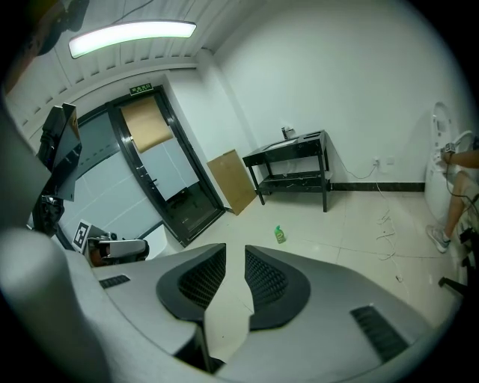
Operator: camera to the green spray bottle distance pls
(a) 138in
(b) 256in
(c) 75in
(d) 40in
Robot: d
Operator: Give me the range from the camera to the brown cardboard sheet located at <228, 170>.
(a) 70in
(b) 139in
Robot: a
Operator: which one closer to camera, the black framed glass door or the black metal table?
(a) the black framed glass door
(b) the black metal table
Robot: b
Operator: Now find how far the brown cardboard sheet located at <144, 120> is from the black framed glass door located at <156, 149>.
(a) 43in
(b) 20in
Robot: b
